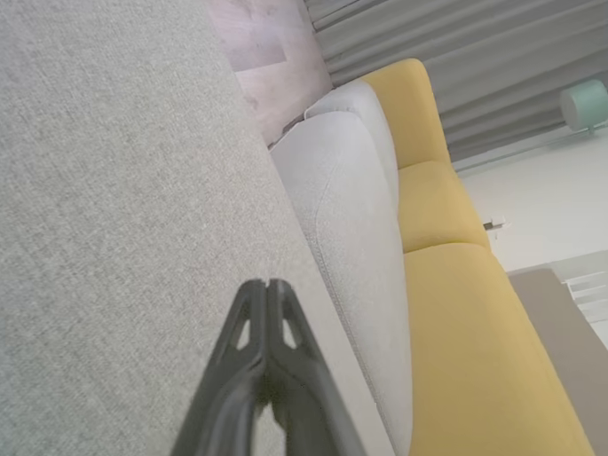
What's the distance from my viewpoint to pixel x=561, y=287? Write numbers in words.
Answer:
six feet
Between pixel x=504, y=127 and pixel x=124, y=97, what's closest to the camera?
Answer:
pixel x=124, y=97
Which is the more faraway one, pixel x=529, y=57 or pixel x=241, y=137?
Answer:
pixel x=529, y=57
